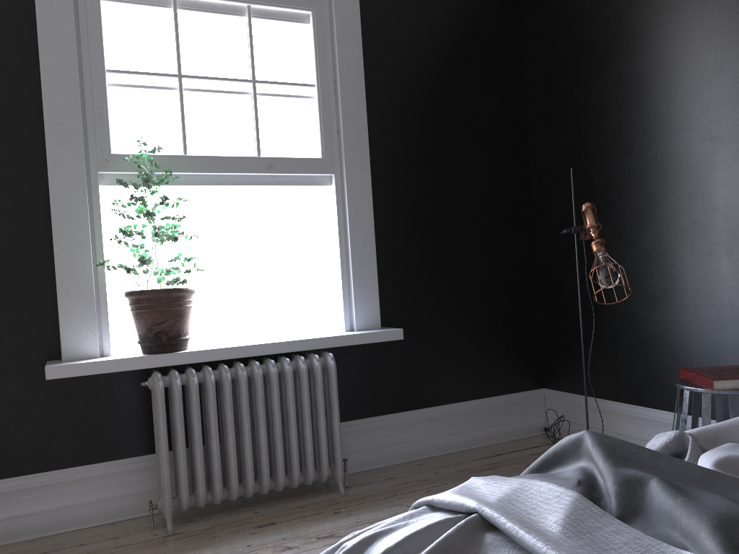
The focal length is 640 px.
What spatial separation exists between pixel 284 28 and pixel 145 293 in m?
1.83

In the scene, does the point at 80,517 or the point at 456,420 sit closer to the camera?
the point at 80,517

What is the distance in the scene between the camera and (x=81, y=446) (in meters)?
3.47

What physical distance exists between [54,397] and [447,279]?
2.54 metres

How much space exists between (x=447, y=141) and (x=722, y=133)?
1728 mm

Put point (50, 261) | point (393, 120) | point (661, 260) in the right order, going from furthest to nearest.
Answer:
1. point (393, 120)
2. point (661, 260)
3. point (50, 261)

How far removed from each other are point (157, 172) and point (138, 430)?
4.73ft

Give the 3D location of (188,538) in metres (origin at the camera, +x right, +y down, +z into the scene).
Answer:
(-0.90, 1.24, 3.19)

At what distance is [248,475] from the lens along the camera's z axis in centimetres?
346

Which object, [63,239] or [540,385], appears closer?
[63,239]

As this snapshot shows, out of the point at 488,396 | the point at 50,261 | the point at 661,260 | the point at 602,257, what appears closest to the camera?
the point at 602,257

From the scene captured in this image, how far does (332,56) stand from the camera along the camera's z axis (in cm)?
402

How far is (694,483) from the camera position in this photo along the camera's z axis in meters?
1.35

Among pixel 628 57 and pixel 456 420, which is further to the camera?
pixel 456 420

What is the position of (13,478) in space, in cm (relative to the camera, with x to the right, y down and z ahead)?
(-185, 98, 332)

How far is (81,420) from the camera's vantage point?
11.4ft

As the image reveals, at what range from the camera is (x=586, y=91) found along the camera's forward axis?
166 inches

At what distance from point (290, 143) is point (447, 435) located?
221 cm

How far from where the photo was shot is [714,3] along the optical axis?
3.38 metres

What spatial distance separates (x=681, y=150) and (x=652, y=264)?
0.68 metres

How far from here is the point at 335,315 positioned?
4381 millimetres

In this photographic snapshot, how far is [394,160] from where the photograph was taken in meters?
4.30

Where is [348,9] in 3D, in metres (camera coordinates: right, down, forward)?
(-0.13, -1.76, 4.02)
